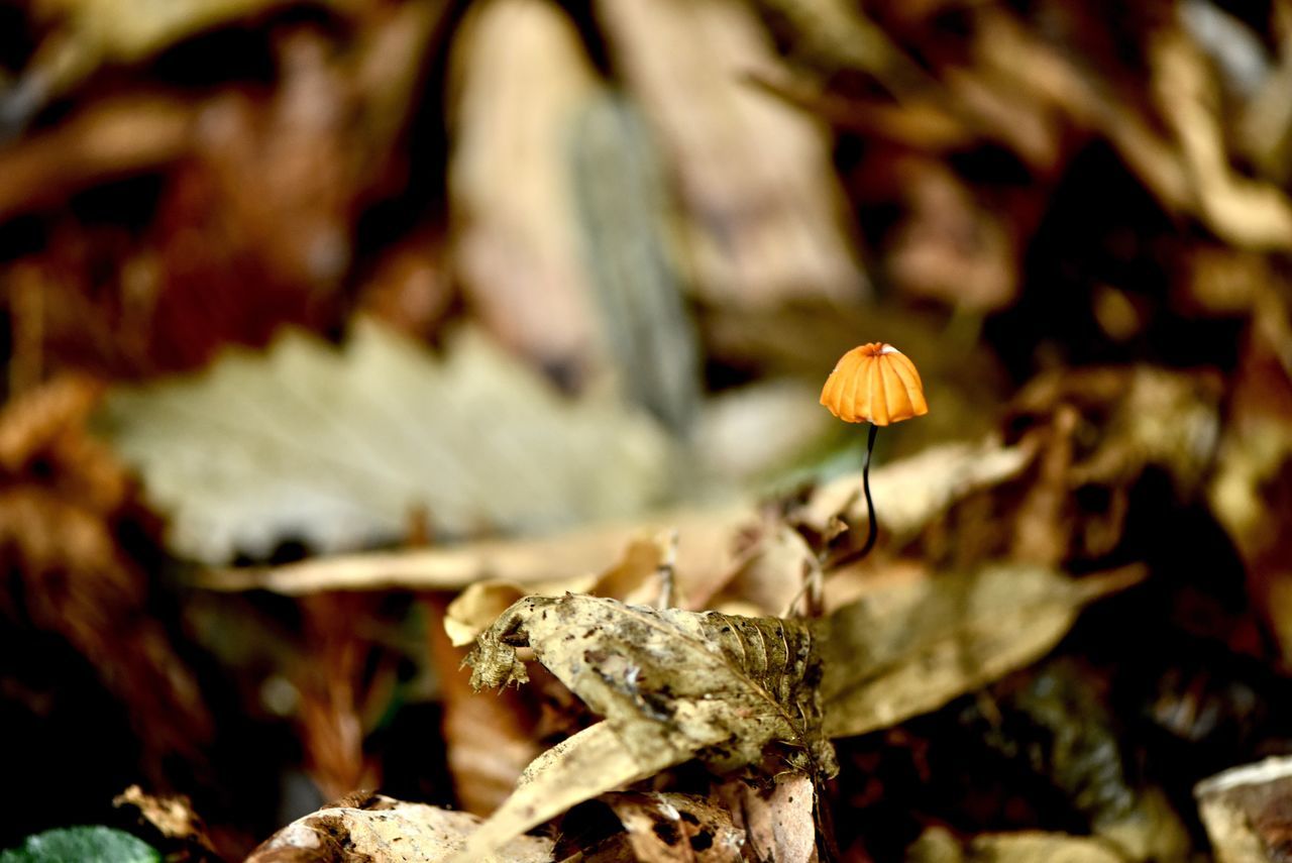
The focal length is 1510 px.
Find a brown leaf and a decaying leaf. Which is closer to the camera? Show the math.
Brown leaf: at (945, 638), depth ≈ 16.6 cm
Decaying leaf: at (696, 535), depth ≈ 19.8 cm
Comparison: 16.6 < 19.8
Closer: brown leaf
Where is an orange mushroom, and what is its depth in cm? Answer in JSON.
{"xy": [872, 403], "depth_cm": 14.5}
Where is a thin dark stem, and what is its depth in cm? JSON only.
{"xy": [868, 513], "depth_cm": 16.5}
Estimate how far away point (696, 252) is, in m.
0.26
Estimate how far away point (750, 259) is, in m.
0.26
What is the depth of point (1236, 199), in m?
0.22
